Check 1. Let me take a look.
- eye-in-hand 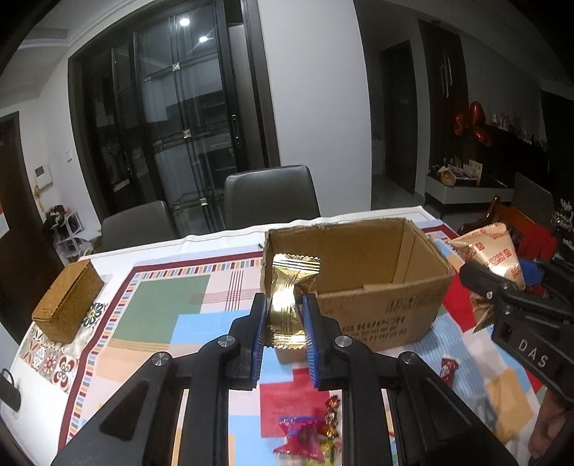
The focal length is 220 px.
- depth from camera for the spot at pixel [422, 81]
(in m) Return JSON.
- {"result_m": 1.59}
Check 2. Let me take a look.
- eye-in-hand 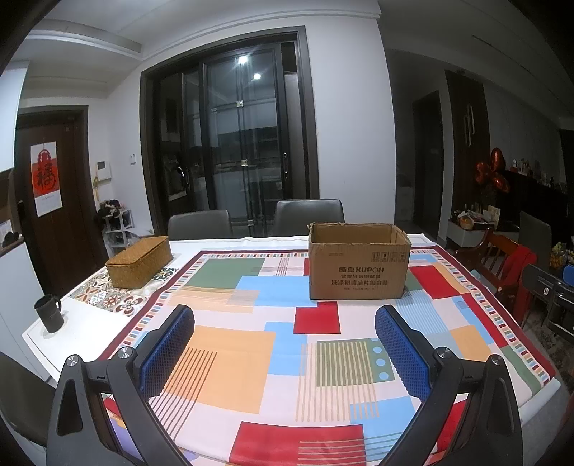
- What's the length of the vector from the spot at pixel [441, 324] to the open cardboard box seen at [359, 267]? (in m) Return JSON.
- {"result_m": 0.24}
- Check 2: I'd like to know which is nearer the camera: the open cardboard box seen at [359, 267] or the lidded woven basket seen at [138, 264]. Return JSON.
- {"result": "open cardboard box"}
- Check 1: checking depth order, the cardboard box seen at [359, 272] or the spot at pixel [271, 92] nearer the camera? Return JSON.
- {"result": "cardboard box seen at [359, 272]"}
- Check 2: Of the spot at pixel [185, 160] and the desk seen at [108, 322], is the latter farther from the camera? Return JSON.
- {"result": false}
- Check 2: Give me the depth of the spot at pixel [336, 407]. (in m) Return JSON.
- {"result_m": 0.26}
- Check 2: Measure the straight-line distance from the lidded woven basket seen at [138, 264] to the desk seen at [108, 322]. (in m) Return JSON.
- {"result_m": 0.23}
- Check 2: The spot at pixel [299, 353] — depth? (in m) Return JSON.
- {"result_m": 0.37}
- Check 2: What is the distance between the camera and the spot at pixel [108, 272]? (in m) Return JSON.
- {"result_m": 0.59}
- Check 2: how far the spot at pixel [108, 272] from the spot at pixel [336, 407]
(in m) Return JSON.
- {"result_m": 0.78}
